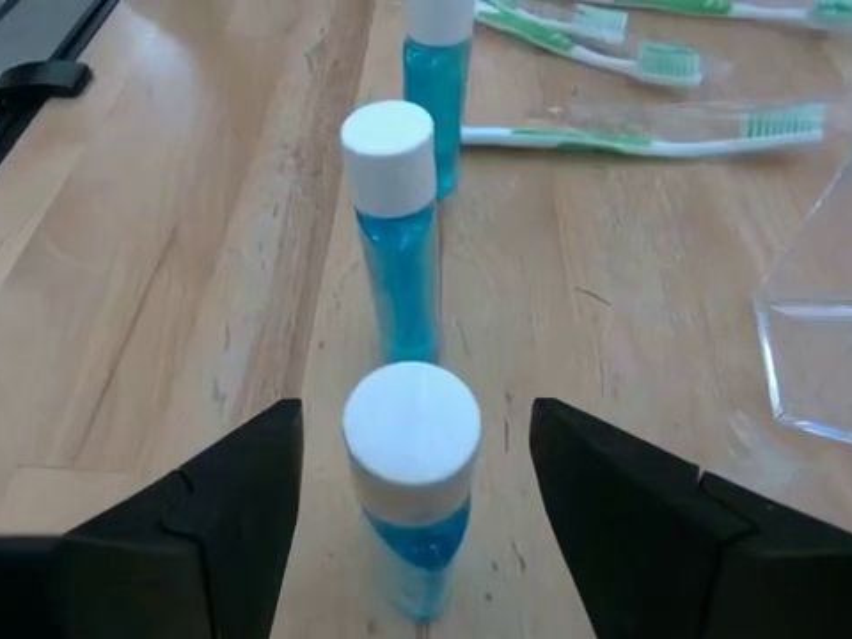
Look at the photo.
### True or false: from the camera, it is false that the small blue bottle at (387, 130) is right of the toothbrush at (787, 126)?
true

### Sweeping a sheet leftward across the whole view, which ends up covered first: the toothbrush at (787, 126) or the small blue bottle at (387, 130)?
the toothbrush

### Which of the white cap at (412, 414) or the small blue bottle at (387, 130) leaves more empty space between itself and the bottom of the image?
the small blue bottle

